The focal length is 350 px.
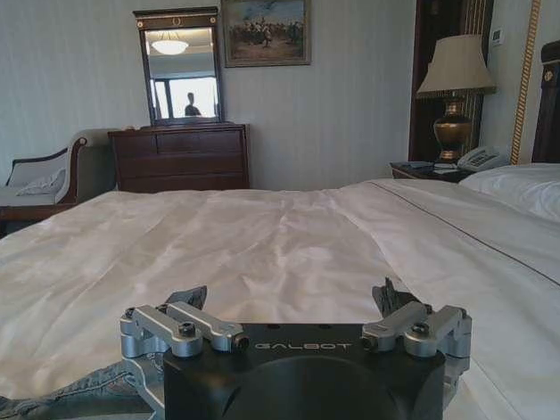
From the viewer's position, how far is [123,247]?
86.2 centimetres

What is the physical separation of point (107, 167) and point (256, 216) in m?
2.471

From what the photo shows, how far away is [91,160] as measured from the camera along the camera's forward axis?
2.871 meters

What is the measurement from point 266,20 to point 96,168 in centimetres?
198.9

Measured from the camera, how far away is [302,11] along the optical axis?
3136mm

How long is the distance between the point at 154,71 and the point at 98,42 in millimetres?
571

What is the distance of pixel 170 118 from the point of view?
10.888 ft

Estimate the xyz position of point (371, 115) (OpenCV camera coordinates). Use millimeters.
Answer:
(882, -914, 3390)

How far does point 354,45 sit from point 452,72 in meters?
1.485

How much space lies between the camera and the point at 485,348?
42.0 centimetres

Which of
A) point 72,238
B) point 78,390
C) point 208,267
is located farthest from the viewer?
point 72,238

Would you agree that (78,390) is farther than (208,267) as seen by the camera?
No

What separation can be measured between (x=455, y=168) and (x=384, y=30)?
6.109 feet

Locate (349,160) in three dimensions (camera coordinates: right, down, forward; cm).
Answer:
(68.7, -48.9, 349.5)

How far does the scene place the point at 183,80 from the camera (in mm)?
3240

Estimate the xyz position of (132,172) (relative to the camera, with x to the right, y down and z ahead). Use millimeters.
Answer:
(-1276, -325, 2995)

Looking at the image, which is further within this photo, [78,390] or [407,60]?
[407,60]

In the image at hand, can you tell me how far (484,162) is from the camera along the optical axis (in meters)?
1.828

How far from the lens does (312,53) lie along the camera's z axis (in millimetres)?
3237

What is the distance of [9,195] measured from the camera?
9.267 ft

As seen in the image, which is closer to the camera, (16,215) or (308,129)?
(16,215)

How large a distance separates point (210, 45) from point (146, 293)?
10.021 feet

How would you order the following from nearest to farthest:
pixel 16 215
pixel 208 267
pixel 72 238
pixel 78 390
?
pixel 78 390, pixel 208 267, pixel 72 238, pixel 16 215
